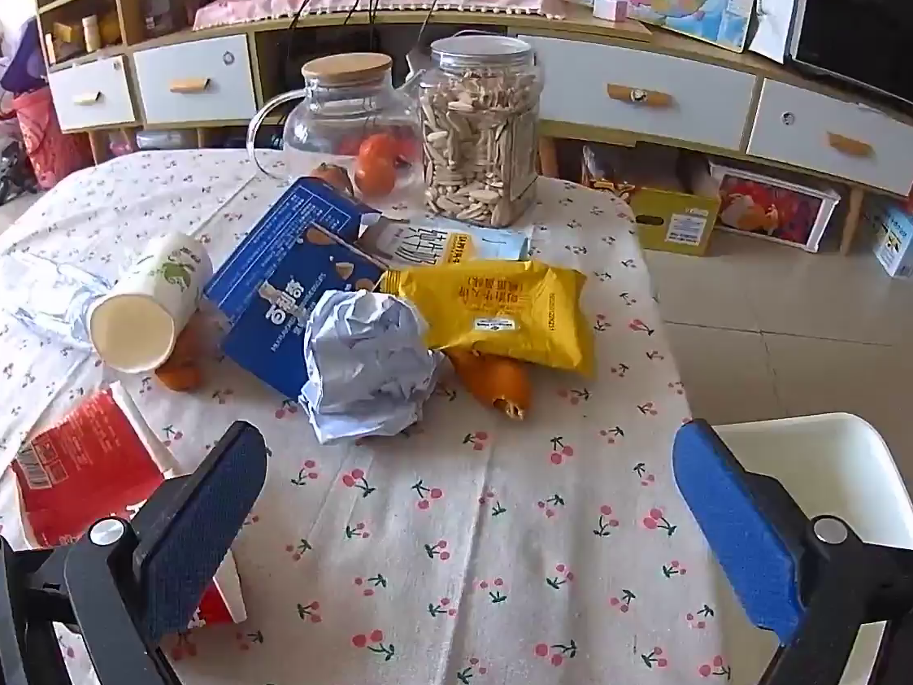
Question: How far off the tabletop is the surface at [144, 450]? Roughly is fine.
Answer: About 3 cm.

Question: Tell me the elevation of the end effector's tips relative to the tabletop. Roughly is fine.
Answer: About 12 cm.

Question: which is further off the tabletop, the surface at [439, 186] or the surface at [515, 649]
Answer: The surface at [439, 186].

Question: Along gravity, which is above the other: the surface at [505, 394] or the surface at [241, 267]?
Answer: The surface at [241, 267].

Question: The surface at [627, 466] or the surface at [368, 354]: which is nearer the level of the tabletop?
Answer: The surface at [627, 466].

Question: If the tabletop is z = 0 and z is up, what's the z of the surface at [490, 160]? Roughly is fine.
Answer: About 6 cm.

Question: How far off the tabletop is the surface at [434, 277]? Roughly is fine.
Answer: About 4 cm.

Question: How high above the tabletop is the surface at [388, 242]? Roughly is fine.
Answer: About 3 cm.

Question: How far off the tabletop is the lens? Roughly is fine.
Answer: About 23 cm.

